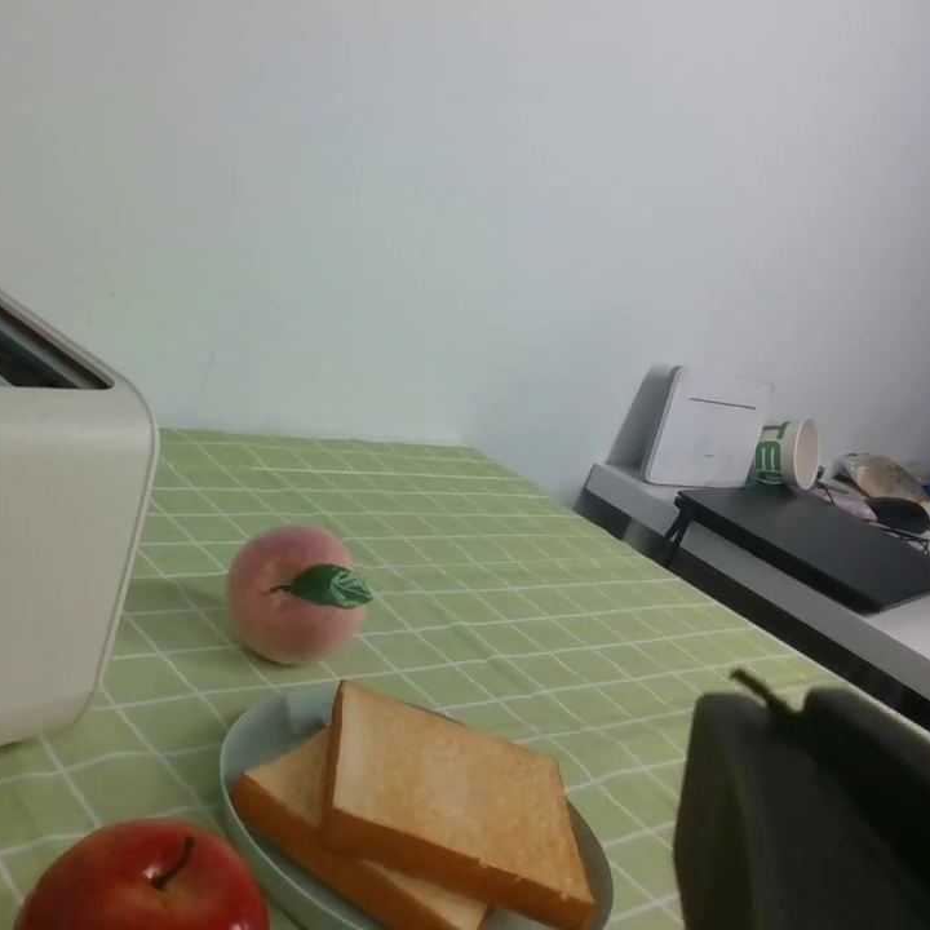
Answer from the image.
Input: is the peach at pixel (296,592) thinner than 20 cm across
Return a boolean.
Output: True
